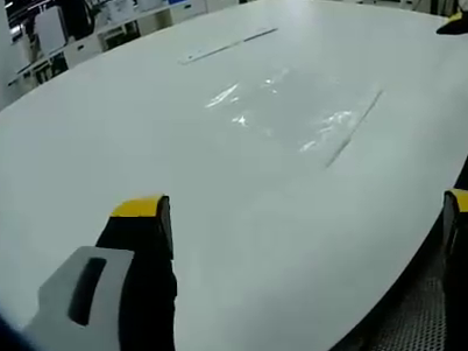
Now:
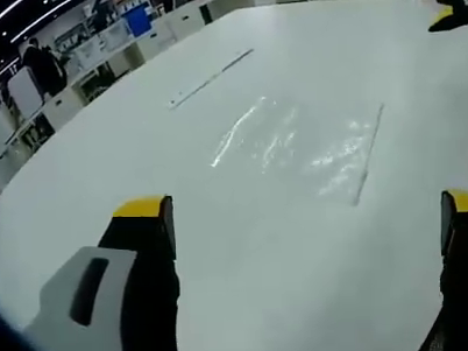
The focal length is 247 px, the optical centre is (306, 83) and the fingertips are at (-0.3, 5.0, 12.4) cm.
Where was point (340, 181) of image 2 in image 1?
[320, 144]
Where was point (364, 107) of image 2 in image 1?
[364, 88]
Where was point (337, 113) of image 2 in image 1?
[336, 89]
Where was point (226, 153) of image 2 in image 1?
[219, 106]
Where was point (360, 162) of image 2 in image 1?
[345, 131]
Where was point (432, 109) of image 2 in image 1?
[428, 101]
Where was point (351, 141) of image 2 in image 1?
[340, 113]
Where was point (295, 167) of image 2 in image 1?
[282, 127]
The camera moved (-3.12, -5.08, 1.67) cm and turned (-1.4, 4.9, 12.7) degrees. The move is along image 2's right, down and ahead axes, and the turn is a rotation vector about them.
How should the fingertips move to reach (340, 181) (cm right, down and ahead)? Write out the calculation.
Same point in image 1: (320, 144)
Lens distortion: too large to triangulate
Depth ≈ 26.1 cm
Right of the camera ≈ 3.8 cm
Down from the camera ≈ 11.0 cm
Offset = (right, down, depth) - fingertips = (3.8, 11.0, 26.1) - (-0.3, 5.0, 12.4) = (4.1, 6.0, 13.7) cm
Is that point where the fingertips would close? no
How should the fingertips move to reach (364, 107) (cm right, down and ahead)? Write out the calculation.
Same point in image 1: (364, 88)
Lens distortion: small
Corrected for the turn = (364, 88) rotated by (1.4, -4.9, -12.7) degrees = (341, 72)
Shift in y = 72 - 107 = -35 px
Pixels from centre = 72 - 83 = -11 px
Depth = (focal length × move down - pixels from centre × move ahead) / shift = (247 × (-5.08) - (-11) × 1.67) / (-35) = (-1254.76 - (-18.37)) / (-35) = -1236.39 / (-35) = 35.3 cm
Right of the camera ≈ 8.4 cm
Down from the camera ≈ 3.5 cm
Offset = (right, down, depth) - fingertips = (8.4, 3.5, 35.3) - (-0.3, 5.0, 12.4) = (8.7, -1.5, 22.9) cm
Is that point where the fingertips would close? no
